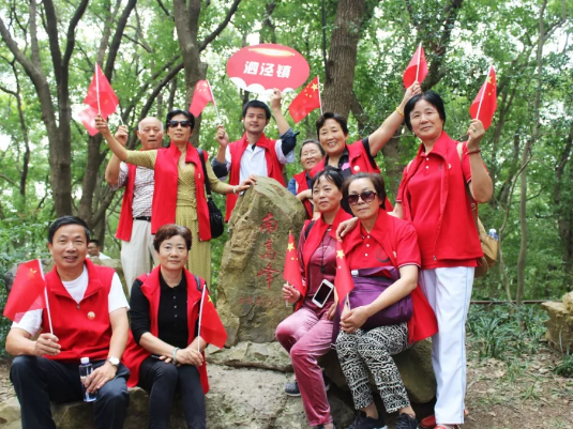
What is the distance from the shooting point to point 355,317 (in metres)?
3.29

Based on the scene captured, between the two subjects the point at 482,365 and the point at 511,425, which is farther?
the point at 482,365

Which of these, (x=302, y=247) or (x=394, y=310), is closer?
(x=394, y=310)

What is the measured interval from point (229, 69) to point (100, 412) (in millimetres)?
4258

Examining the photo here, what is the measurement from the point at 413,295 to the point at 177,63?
981cm

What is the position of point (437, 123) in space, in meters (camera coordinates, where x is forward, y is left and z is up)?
(3.58, -1.06, 0.64)

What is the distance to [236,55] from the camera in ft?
19.9

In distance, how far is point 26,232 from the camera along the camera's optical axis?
6.76m

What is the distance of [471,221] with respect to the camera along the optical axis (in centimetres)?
349

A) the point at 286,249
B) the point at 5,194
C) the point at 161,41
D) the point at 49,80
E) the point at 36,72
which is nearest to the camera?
the point at 286,249

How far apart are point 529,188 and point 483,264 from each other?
552 inches

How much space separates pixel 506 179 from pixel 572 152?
2.33m

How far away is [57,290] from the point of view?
3.20 meters

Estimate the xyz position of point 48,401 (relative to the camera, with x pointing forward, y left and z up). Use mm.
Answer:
(3037, 1433, -1130)

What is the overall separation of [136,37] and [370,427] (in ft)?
49.7

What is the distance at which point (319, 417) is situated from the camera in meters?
3.39

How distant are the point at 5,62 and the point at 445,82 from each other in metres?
12.8

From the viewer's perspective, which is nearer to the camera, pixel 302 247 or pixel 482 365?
pixel 302 247

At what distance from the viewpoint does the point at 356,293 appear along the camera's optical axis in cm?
347

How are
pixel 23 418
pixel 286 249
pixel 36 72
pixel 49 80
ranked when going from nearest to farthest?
pixel 23 418 → pixel 286 249 → pixel 36 72 → pixel 49 80

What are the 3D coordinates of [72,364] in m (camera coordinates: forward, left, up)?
(3.19, 1.36, -0.95)

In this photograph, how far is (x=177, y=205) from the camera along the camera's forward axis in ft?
14.8

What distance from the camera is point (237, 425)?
364cm
